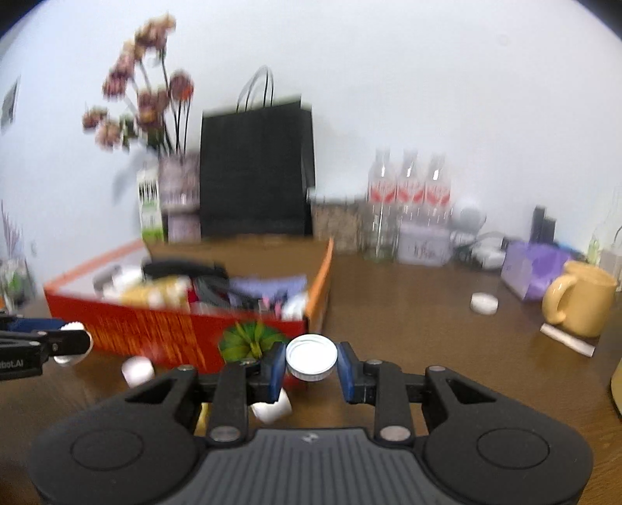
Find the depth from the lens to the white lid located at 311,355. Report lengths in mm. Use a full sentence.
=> In camera coordinates, the white lid located at 311,355 has a depth of 136 millimetres.
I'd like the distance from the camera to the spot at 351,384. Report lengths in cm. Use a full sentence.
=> The estimated depth of the spot at 351,384 from the camera is 9.6 centimetres.
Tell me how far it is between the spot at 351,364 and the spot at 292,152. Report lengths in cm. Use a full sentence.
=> The segment joining the spot at 351,364 and the spot at 292,152 has a length of 53.2 centimetres.
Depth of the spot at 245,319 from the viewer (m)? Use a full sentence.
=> In camera coordinates, the spot at 245,319 has a depth of 0.201 metres.
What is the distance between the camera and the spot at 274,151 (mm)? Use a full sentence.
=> The spot at 274,151 is at a depth of 560 millimetres.
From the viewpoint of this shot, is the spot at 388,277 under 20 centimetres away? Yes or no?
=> no
